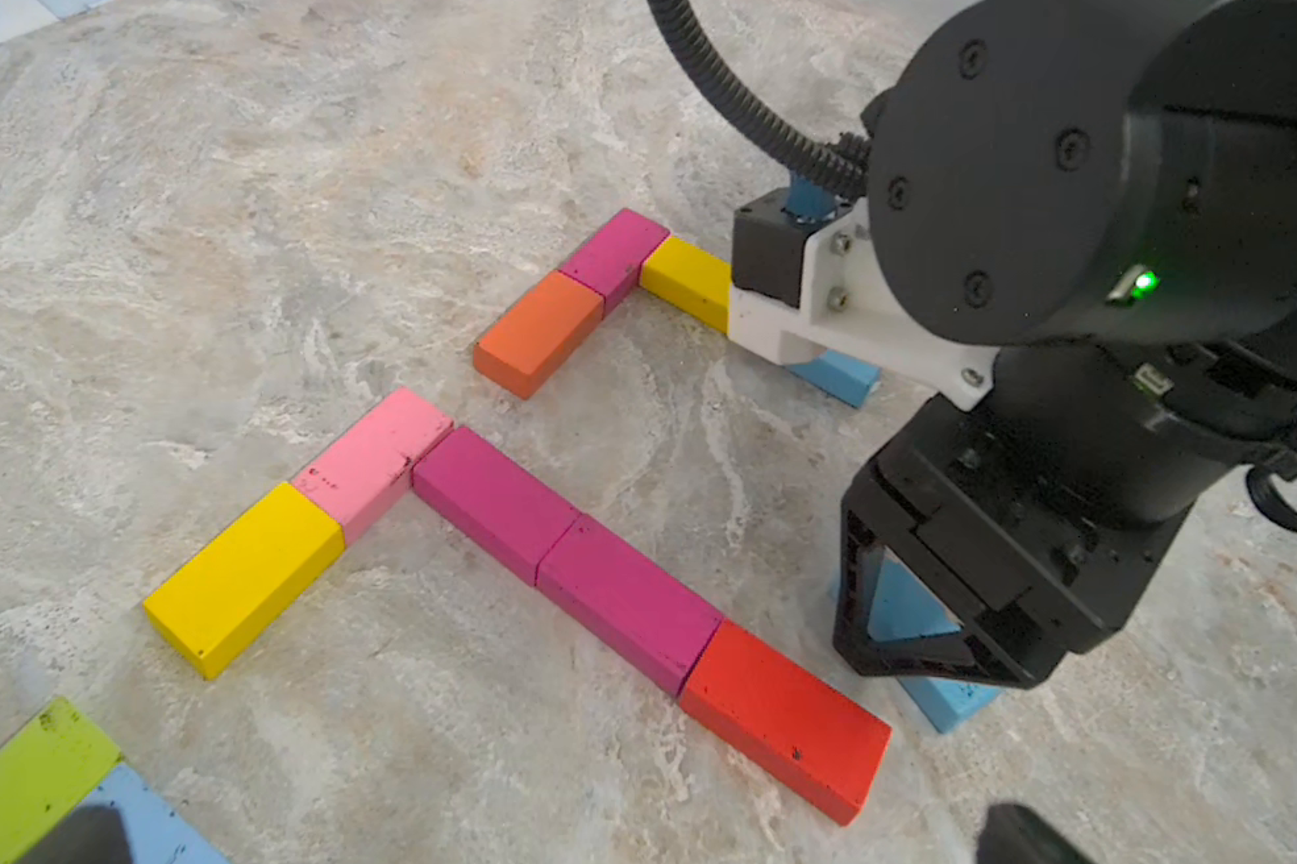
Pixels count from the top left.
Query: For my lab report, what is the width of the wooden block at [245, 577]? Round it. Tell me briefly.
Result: About 3 cm across.
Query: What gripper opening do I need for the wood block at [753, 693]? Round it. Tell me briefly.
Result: 3 cm
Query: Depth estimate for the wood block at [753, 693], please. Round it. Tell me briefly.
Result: Somewhere near 28 cm.
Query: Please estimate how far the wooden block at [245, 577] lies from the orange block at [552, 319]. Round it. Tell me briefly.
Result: 16 cm
